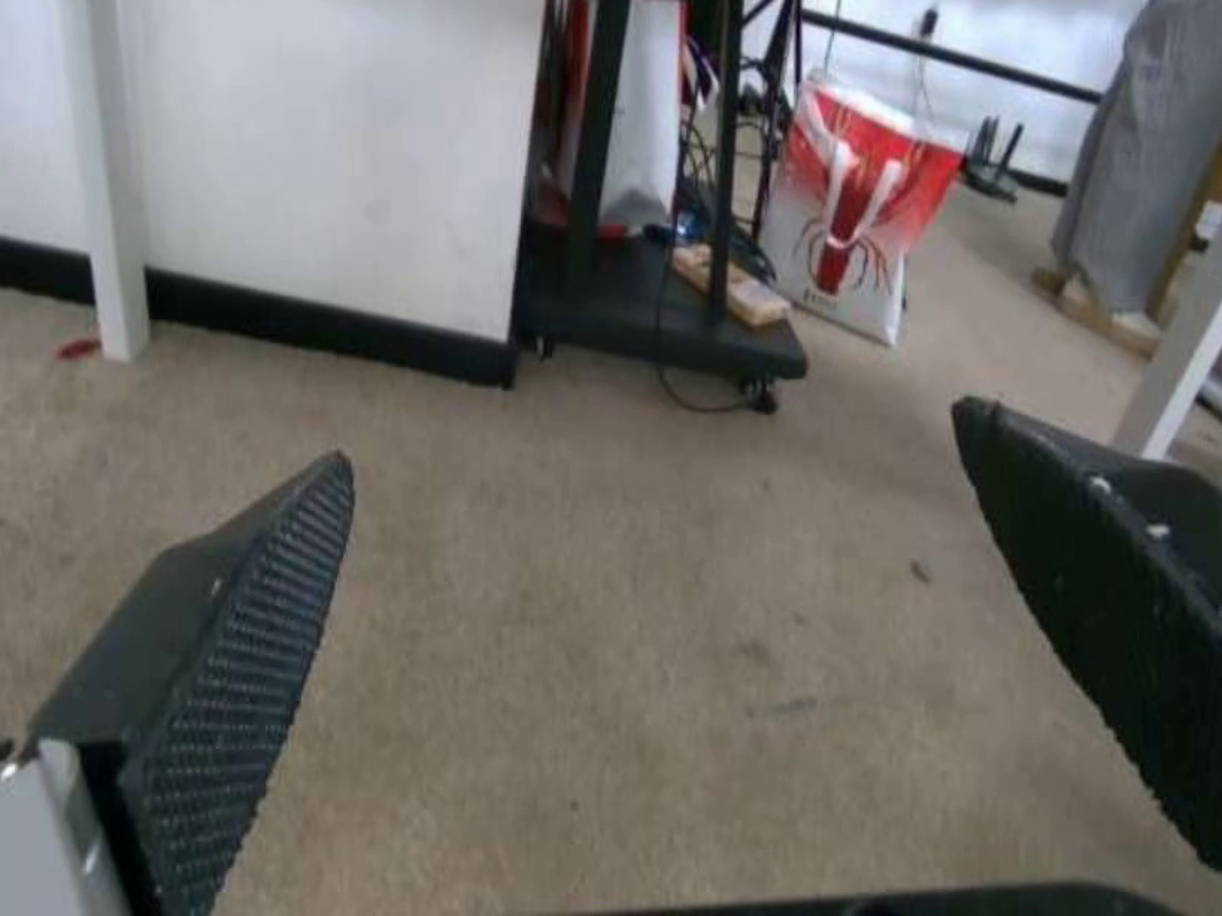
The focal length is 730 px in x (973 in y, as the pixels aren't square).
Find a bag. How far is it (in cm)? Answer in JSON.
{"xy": [858, 187], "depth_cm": 123.8}
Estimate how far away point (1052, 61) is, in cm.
278.6
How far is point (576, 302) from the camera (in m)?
0.965
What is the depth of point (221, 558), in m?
0.087
